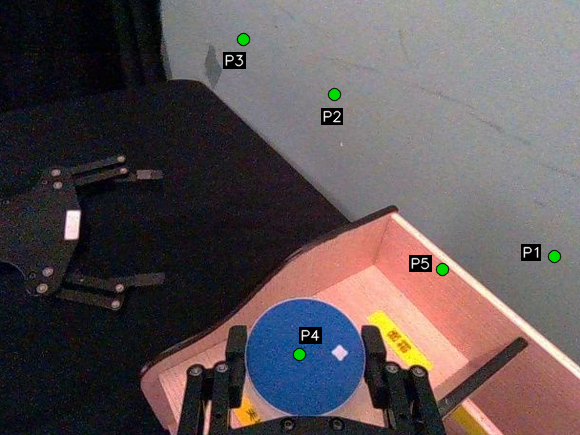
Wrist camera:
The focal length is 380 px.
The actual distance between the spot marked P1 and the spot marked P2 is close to 26cm.
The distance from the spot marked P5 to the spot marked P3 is 44cm.
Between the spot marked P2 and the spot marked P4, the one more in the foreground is the spot marked P4.
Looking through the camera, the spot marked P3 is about 53cm away.
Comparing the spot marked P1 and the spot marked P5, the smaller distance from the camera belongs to the spot marked P5.
